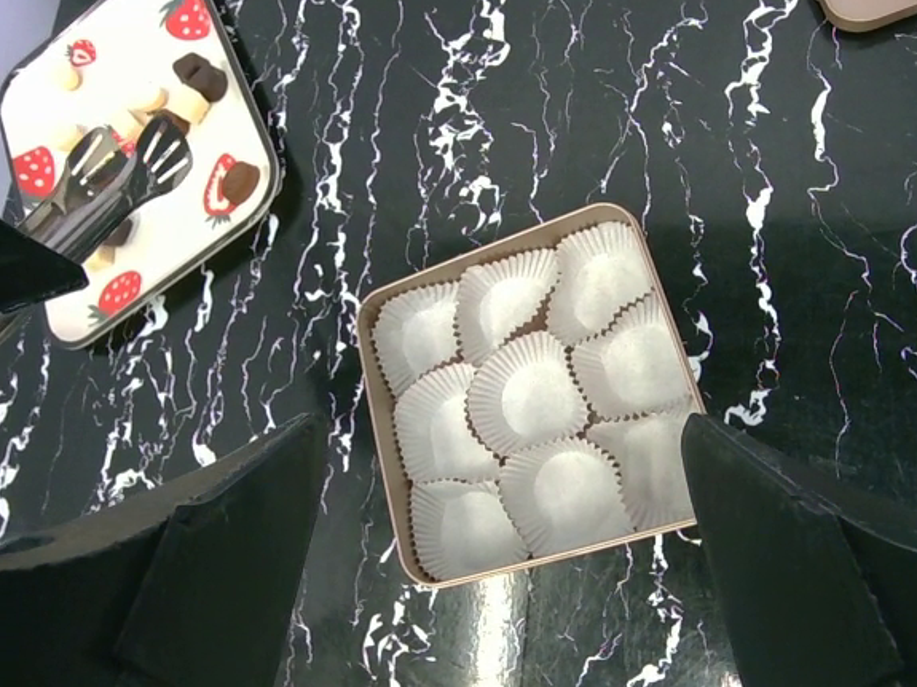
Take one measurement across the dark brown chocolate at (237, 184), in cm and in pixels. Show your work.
Physical size ≈ 3.5 cm
Edge pixels: (226, 199), (251, 166)
Size in the image = √((251 - 226)² + (199 - 166)²) = 41 px
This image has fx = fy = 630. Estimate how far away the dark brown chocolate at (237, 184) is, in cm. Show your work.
Distance = focal length × physical size / size in the image = 630 × 3.5 / 41 = 53.8 cm
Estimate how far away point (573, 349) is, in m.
0.377
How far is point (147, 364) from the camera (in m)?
0.521
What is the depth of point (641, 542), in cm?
36.6
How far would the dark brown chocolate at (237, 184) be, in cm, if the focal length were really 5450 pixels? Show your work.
Distance = focal length × physical size / size in the image = 5450 × 3.5 / 41 = 465.2 cm
